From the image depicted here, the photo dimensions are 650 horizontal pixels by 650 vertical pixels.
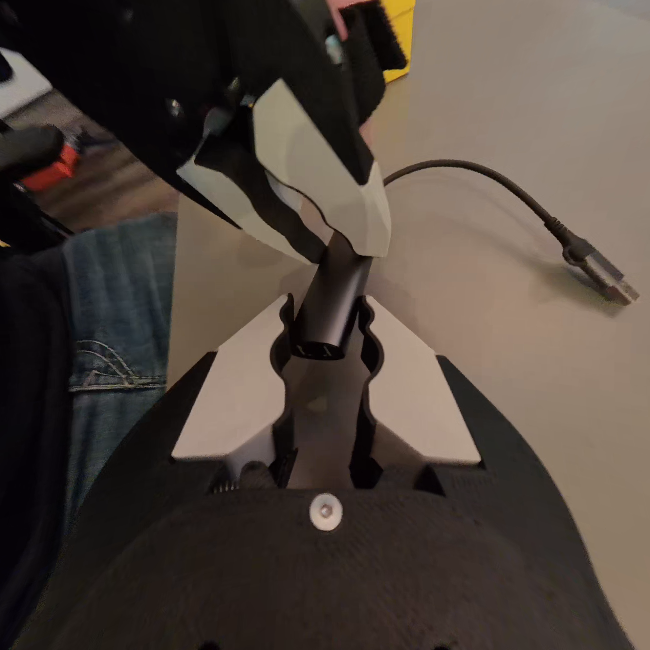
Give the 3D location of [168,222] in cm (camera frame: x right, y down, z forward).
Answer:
(-19.1, -12.5, 33.3)

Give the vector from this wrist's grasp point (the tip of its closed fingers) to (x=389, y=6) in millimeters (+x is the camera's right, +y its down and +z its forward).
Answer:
(58, -272, 93)

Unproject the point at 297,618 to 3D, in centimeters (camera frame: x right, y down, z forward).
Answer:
(-0.4, 4.1, 3.8)

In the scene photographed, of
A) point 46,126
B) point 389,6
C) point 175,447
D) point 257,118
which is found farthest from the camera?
point 46,126

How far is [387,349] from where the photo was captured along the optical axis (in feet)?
0.313

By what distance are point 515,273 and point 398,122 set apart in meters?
0.201

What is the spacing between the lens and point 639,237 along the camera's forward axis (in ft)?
0.524

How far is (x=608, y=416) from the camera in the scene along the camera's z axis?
129mm

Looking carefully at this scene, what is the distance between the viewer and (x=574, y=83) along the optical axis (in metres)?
0.227

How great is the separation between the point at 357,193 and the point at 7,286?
0.317 meters

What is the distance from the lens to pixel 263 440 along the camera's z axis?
0.221ft

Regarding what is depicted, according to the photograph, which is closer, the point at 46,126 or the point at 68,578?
the point at 68,578

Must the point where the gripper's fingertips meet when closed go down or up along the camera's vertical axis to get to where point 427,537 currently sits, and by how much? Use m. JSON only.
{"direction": "down", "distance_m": 0.051}

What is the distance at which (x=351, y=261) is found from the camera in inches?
5.53

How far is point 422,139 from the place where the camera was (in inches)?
9.84

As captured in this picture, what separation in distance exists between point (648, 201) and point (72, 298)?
46.4 centimetres

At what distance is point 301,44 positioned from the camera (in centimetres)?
6.5

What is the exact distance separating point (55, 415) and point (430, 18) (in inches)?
23.04

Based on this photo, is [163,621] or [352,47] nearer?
[163,621]

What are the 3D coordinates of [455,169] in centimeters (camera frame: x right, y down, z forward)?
(10.7, -12.7, 22.3)

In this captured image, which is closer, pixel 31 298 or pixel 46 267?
pixel 31 298

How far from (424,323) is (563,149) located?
6.80 inches

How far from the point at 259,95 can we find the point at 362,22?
0.037 meters

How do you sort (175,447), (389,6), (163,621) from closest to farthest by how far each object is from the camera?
(163,621) → (175,447) → (389,6)

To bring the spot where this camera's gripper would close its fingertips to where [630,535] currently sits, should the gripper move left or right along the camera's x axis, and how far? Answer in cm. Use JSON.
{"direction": "right", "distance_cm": 12.4}

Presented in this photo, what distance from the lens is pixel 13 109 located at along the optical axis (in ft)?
11.285

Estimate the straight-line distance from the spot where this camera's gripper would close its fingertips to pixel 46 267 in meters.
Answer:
0.338
